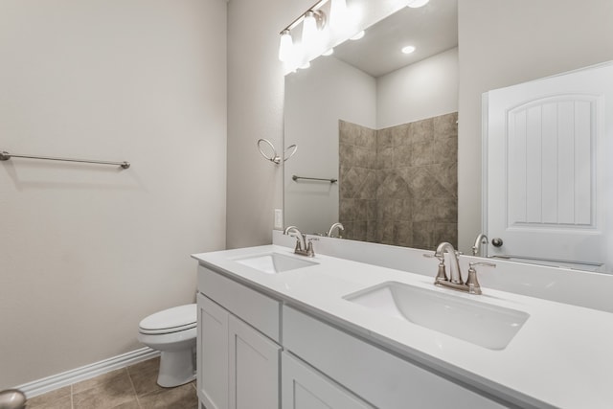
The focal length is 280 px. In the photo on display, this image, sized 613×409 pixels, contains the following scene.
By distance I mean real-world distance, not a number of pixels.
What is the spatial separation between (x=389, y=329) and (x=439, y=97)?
2.98ft

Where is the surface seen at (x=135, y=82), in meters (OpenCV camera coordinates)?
(-1.15, -0.82, 1.89)

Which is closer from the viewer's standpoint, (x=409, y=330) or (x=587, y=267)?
(x=409, y=330)

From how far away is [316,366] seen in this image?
2.50ft

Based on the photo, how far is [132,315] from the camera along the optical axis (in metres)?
1.91

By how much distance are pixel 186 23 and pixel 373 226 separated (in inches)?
80.8

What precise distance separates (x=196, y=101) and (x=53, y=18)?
0.86m

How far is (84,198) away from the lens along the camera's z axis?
5.67 feet

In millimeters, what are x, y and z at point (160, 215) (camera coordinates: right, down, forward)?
(-1044, 82, 2012)

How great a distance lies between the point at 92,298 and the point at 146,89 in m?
1.41

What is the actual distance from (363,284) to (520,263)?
49cm

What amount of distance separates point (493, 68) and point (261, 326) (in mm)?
1192

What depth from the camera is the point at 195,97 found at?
216 cm

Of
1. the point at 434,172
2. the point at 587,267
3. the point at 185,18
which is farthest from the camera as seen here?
the point at 185,18

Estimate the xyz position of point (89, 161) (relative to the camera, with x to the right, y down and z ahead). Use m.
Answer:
(-1.31, -0.26, 1.70)

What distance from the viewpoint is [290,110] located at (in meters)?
1.76

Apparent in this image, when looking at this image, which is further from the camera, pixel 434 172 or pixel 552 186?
pixel 434 172

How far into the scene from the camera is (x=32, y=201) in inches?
62.1

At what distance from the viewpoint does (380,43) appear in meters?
1.28

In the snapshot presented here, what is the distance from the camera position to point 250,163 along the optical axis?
2.07m

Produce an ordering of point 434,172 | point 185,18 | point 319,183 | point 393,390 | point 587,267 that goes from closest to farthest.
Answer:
point 393,390, point 587,267, point 434,172, point 319,183, point 185,18

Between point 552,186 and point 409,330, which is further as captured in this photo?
point 552,186

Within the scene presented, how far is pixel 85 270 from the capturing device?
1.73 metres
